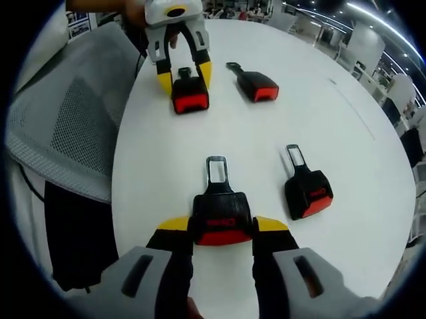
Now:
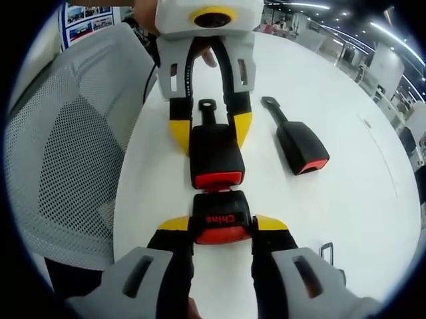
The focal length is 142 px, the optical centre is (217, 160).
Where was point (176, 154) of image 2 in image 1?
[163, 101]
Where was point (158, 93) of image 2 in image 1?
[145, 71]
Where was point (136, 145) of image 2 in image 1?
[132, 103]
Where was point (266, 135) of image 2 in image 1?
[229, 84]
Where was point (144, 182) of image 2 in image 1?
[140, 120]
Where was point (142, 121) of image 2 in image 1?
[135, 89]
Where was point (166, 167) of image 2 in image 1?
[156, 109]
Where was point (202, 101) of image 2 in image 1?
[180, 68]
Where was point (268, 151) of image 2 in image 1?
[231, 92]
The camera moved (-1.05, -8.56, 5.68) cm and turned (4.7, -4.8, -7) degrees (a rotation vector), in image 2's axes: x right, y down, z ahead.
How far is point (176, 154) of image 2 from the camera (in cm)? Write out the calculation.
In image 1: (163, 101)
Lens distortion: too large to triangulate
Estimated depth ≈ 17.3 cm
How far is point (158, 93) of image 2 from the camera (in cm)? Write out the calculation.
In image 1: (145, 71)
Lens distortion: too large to triangulate
Estimated depth ≈ 25.0 cm
